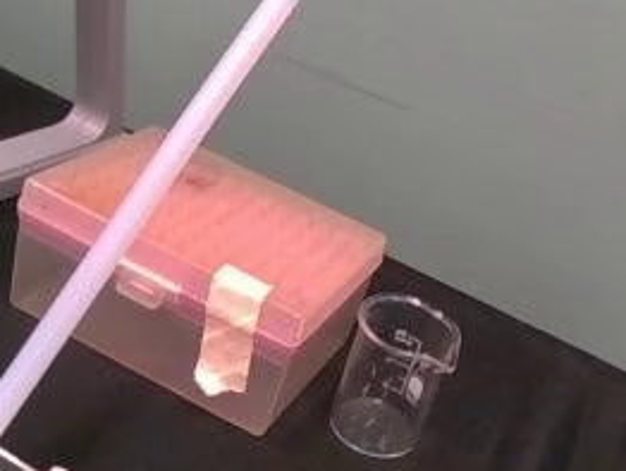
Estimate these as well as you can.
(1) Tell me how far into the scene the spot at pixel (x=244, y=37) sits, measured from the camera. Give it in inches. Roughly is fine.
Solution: 8 inches from the camera.
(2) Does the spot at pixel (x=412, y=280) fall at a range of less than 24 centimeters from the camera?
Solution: no
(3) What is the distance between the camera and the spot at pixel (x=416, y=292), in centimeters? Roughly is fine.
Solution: The camera is 46 centimeters from the spot at pixel (x=416, y=292).
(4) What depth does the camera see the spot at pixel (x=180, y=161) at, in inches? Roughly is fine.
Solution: Close to 9 inches.
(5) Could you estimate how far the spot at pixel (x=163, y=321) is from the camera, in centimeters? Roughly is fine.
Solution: About 34 centimeters.
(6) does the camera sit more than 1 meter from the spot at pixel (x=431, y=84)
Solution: no
